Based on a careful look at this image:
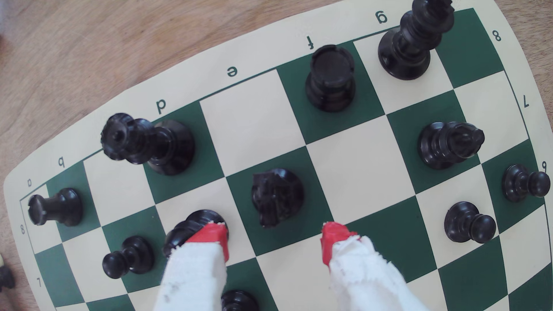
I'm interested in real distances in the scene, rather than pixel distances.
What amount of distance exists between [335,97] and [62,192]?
0.481 ft

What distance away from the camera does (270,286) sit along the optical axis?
5.92 inches

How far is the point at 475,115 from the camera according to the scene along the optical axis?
0.482ft

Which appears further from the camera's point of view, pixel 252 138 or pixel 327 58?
pixel 252 138

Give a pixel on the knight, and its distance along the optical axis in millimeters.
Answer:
(276, 195), 118 millimeters

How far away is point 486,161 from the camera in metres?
0.146

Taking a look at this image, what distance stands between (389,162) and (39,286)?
0.745ft

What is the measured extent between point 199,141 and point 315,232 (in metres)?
0.065

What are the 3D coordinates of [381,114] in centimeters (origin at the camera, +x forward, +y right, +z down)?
(15.0, 4.0, -2.1)

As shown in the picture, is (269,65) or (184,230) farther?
(269,65)

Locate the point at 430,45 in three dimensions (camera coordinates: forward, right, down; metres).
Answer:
(0.117, 0.052, -0.044)

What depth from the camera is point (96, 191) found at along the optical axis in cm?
15.9

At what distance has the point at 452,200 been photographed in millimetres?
146

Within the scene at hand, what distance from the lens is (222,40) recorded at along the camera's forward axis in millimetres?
158

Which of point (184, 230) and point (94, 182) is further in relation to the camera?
point (94, 182)

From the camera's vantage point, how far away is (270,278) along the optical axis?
150 millimetres

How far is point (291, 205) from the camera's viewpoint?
136mm

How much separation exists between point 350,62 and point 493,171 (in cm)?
9.0
